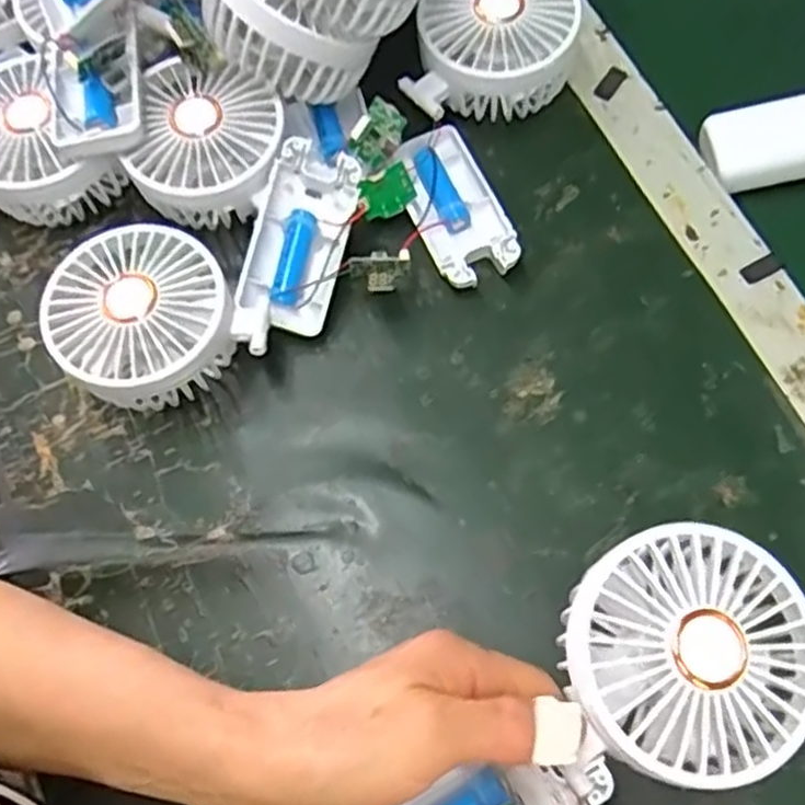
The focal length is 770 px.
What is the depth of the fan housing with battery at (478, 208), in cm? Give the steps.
Edge pixels: (429, 131), (504, 275)
Real size ≈ 8.7 cm
Size in pixels = √((504 - 429)² + (275 - 131)²) = 162 px
Depth = focal length × real size / size in pixels = 770 × 8.7 / 162 = 41.4 cm
